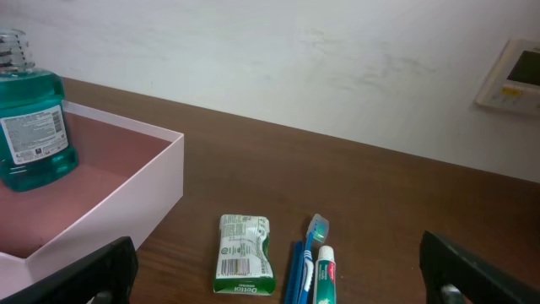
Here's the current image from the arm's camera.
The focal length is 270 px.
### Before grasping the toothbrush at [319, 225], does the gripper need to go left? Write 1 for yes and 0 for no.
0

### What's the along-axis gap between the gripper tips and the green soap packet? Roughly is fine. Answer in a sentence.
For the fingertips to be even with the green soap packet, the arm must advance 104 mm.

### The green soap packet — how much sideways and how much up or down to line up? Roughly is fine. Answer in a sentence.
Getting the TCP in line with the green soap packet takes 21 mm left and 129 mm down.

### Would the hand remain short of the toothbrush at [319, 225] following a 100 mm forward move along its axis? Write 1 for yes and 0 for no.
1

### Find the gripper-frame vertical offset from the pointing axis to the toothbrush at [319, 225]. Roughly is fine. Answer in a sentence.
The up/down move of the end effector in its own frame that lines it up with the toothbrush at [319, 225] is 155 mm down.

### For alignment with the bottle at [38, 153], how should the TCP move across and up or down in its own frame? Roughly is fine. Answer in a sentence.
To line the gripper up with the bottle at [38, 153] in its own frame, it should move 265 mm left and 60 mm down.

